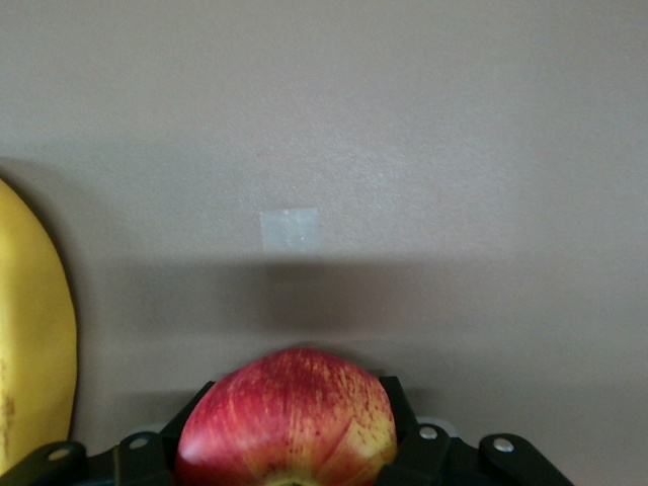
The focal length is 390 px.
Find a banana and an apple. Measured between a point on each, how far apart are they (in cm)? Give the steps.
Banana: at (36, 309), depth ≈ 14.3 cm
Apple: at (300, 417), depth ≈ 10.9 cm
Offset across the image ≈ 10.2 cm
Depth offset = 14.3 − 10.9 = 3.4 cm
Distance = √(offset across the image² + depth offset²) = √(10.2² + 3.4²) = 10.8 cm
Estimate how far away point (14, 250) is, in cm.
14.3
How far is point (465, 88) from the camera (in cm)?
15.7
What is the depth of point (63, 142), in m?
0.16
